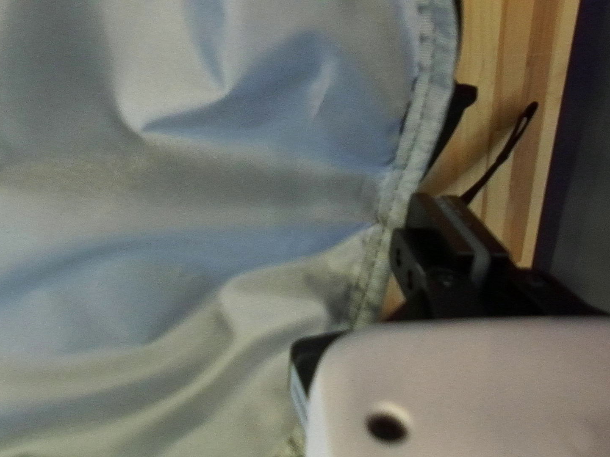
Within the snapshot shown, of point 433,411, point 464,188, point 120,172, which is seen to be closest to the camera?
point 433,411

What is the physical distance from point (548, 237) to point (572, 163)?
11.1cm

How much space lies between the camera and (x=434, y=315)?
0.110 metres

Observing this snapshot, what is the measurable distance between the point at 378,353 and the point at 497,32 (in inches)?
12.45

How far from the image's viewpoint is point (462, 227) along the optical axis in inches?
5.59

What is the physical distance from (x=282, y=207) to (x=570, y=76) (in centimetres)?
51.4

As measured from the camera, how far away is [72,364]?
15.0cm

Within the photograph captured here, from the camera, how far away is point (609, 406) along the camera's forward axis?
0.072 meters

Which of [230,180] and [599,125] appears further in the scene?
[599,125]

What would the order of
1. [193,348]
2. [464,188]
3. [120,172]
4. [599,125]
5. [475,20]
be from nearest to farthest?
[120,172] < [193,348] < [475,20] < [464,188] < [599,125]

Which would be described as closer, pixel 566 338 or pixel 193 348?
pixel 566 338

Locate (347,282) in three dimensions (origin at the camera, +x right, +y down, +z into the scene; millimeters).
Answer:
(14, 19, 157)

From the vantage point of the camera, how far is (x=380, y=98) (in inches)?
5.40

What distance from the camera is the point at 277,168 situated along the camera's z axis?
0.466 feet

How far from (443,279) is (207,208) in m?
0.075

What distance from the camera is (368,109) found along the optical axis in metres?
0.138

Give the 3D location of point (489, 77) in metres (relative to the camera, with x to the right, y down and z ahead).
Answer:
(0.136, -0.113, 0.344)

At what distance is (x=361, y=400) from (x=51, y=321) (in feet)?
0.387

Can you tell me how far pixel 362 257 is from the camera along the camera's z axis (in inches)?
6.07

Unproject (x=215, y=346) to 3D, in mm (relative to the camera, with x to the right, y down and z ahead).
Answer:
(-32, 43, 160)

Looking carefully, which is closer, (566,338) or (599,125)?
(566,338)

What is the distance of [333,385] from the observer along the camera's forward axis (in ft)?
0.267
